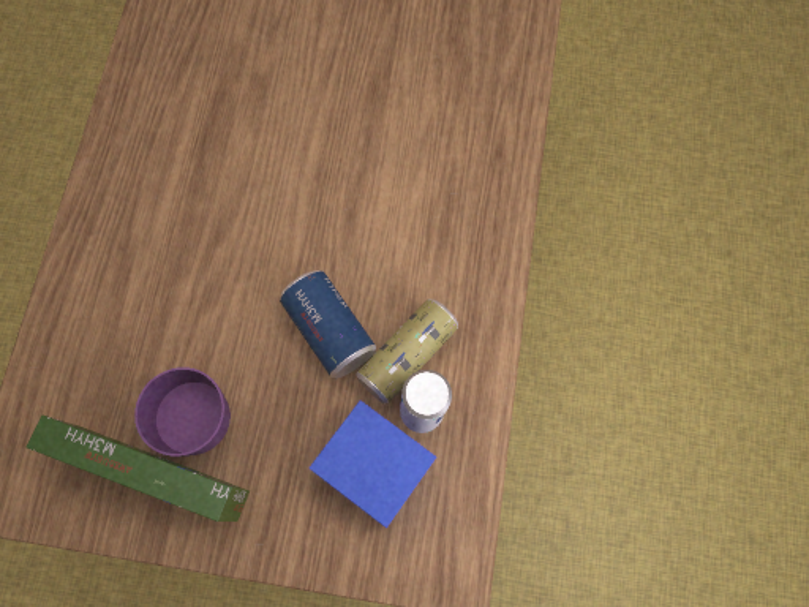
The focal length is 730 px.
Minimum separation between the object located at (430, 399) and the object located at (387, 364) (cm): 0.7 centimeters
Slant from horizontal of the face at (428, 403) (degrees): 0°
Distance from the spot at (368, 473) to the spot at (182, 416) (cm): 24.8 centimeters
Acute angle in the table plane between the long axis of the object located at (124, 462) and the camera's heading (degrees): 74°
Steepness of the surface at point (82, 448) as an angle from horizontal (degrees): 0°
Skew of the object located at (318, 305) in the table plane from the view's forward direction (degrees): 39°
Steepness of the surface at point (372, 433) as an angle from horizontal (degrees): 0°
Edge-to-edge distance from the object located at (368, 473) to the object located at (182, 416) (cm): 11.3 centimeters
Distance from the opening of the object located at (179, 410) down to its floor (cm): 5.5 centimeters
